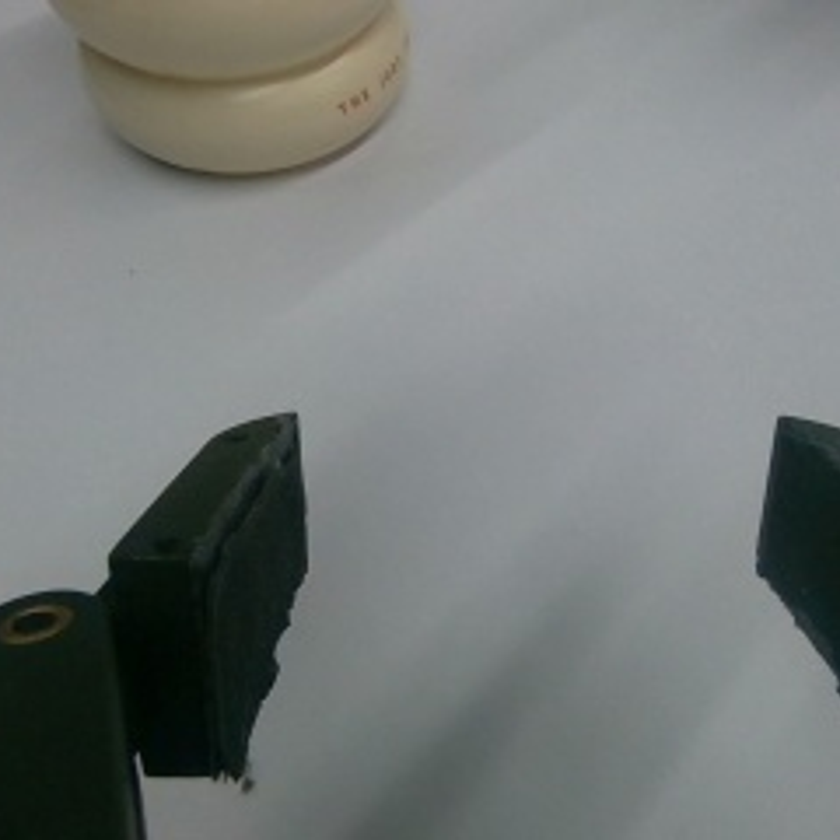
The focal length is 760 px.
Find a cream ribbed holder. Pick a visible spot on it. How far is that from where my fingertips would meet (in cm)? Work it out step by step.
Where the fingertips would meet: pixel (534, 470), depth ≈ 11.4 cm
Cream ribbed holder: pixel (239, 85), depth ≈ 21.1 cm
Forward = object depth − fingertip depth = 21.1 − 11.4 = 9.7 cm
Right of the fingertips ≈ -7.4 cm
Down from the fingertips ≈ -10.1 cm
Distance = √(forward² + right² + down²) = √(9.7² + (-7.4)² + (-10.1)²) = 15.8 cm
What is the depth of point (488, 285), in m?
0.22
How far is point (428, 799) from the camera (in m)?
0.15
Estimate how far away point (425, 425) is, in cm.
19.5
